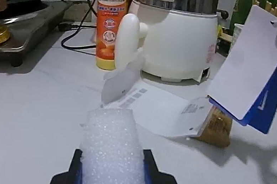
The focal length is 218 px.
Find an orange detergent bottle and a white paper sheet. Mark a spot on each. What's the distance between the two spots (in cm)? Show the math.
Orange detergent bottle: pixel (111, 11), depth ≈ 35.9 cm
White paper sheet: pixel (157, 110), depth ≈ 32.6 cm
Offset across the image ≈ 18.4 cm
Depth offset = 35.9 − 32.6 = 3.3 cm
Distance = √(offset across the image² + depth offset²) = √(18.4² + 3.3²) = 18.7 cm
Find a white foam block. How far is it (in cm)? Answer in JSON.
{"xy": [111, 159], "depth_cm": 10.6}
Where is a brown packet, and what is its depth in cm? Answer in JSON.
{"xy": [215, 129], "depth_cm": 26.7}
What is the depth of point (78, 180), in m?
0.093
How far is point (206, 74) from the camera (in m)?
0.399
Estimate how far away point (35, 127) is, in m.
0.284
